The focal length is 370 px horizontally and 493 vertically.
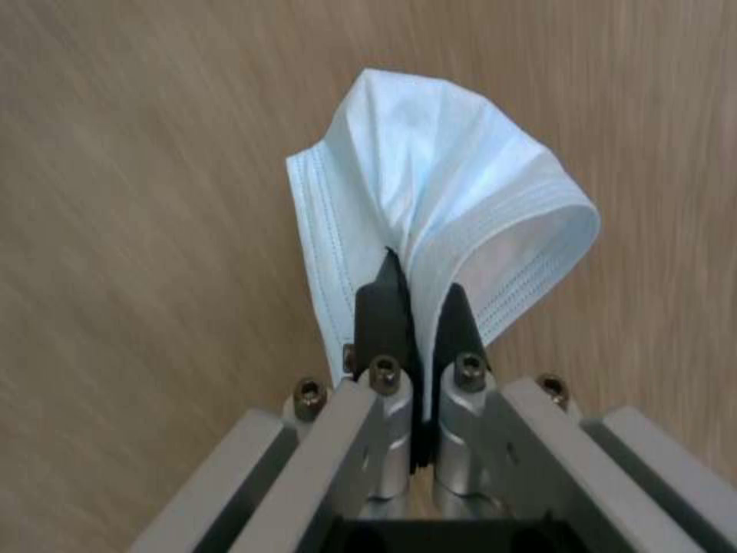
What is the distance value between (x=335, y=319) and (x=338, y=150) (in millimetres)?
55

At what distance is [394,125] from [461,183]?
32mm

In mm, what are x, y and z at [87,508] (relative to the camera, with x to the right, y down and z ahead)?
(-137, 84, 179)

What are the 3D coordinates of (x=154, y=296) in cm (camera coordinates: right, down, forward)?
(-10.7, 0.7, 18.5)

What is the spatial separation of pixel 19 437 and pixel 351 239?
0.603 ft

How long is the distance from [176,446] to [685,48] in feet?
0.925

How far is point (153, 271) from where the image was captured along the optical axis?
0.187m

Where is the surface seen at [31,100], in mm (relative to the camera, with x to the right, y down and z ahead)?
(-183, -72, 199)

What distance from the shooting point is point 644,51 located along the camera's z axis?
0.580ft

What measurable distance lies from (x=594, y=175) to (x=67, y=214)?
0.869ft

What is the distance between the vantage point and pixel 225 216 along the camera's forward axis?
186mm

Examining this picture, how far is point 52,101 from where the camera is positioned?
19.8cm

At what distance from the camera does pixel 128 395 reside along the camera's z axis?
182 millimetres

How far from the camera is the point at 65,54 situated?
7.88 inches

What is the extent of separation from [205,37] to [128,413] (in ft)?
0.490

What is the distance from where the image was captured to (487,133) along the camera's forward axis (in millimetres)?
140

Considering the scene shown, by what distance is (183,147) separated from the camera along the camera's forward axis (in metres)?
0.191

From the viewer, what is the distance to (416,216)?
13.7 centimetres
